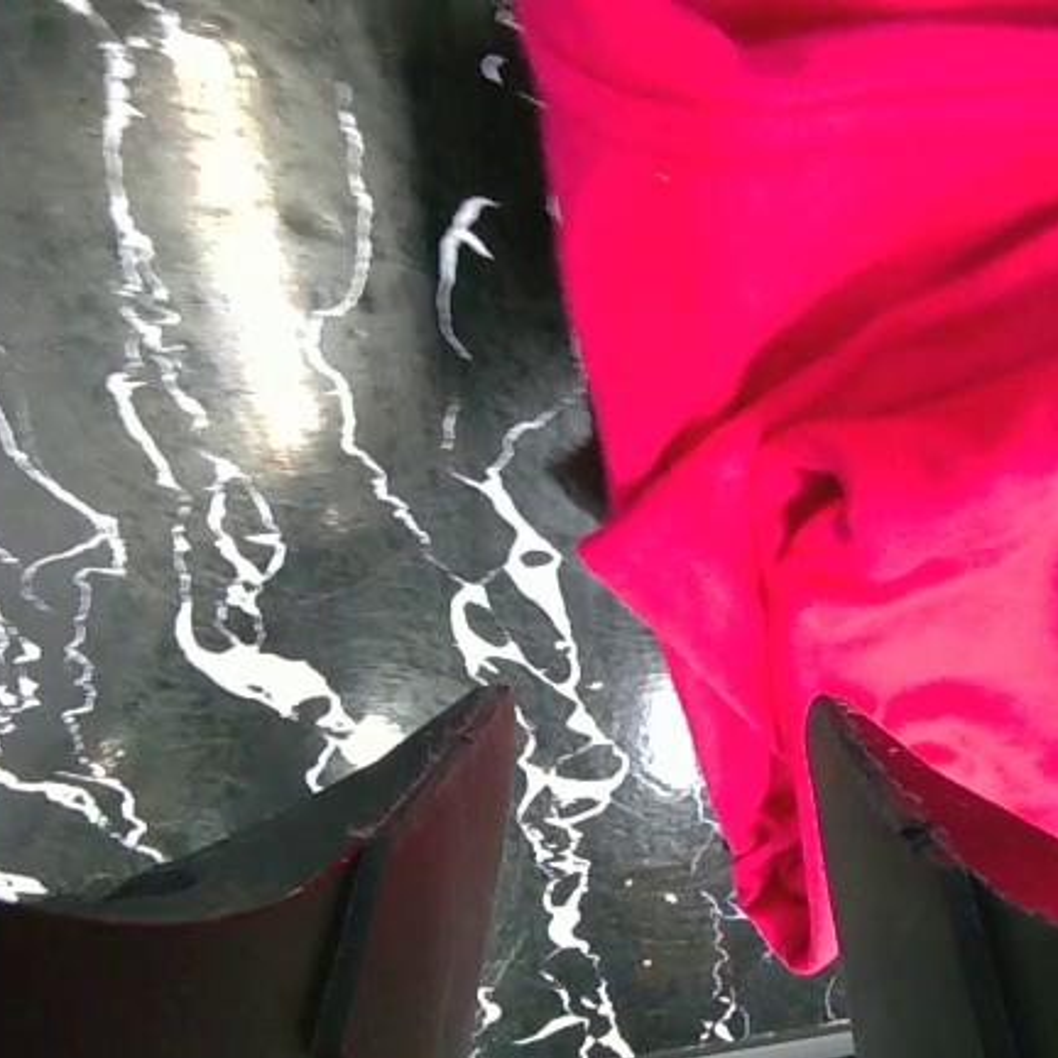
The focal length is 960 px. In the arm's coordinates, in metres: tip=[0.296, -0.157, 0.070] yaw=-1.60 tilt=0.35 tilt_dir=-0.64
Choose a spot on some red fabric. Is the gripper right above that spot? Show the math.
Red fabric: at (1017, 331)
Going straight down, the gripper lands at: (621, 582)
Error right in the picture: about 0.071 m
Error up in the picture: about 0.046 m
Picture right, in the arm's axes = (cos(yaw), sin(yaw)) = (cos(-1.60), sin(-1.60)) = (-0.029, -1.000)
Picture up, in the arm's axes = (-sin(yaw), cos(yaw)) = (1.000, -0.029)
Move = error right * picture right + error up * picture up = 0.071 * (-0.029, -1.000) + 0.046 * (1.000, -0.029) = (0.044, -0.072) m
Goal = tip + move = (0.296, -0.157) + (0.044, -0.072) = (0.340, -0.229) m
Length of the move = sqrt(0.044^2 + (-0.072)^2) = 0.084 m
Lined up (within 0.02 m)? 0.084 >= 0.02, so no
